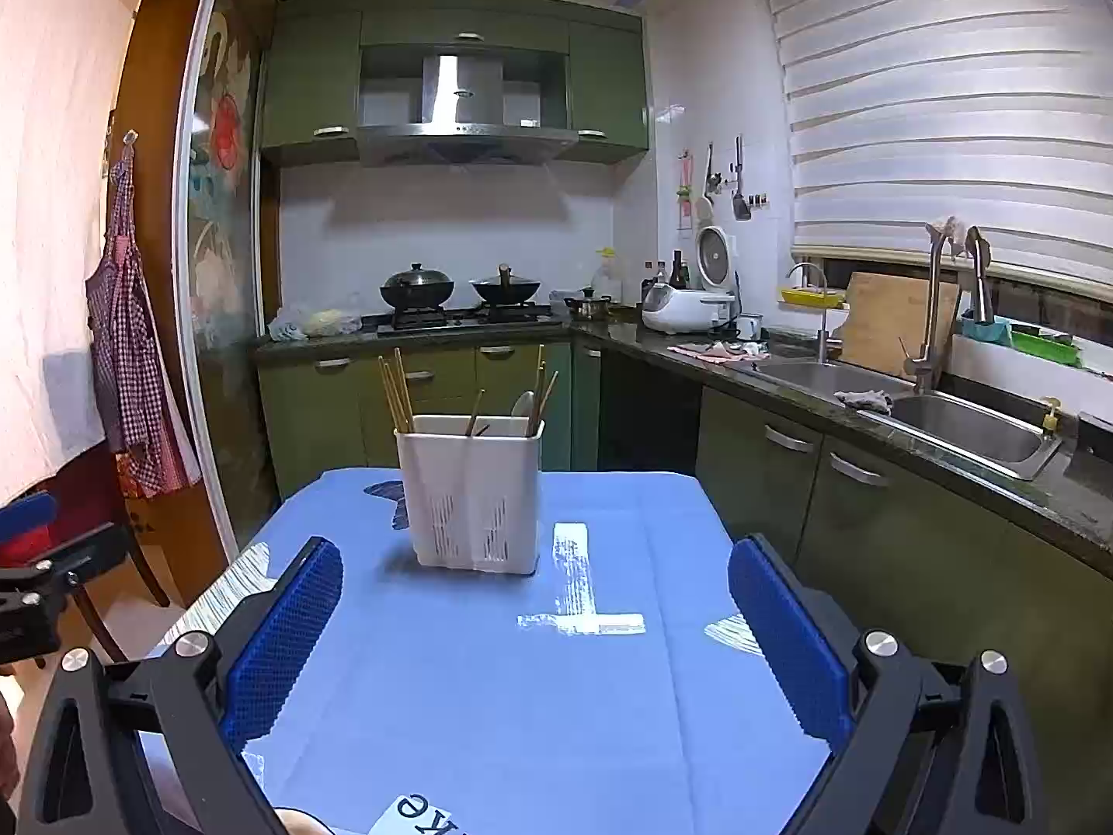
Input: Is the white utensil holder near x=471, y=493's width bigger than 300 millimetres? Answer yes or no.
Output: no
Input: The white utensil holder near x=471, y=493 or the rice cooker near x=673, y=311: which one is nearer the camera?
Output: the white utensil holder
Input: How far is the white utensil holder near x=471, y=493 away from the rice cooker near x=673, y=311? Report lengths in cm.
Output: approximately 135.4 centimetres
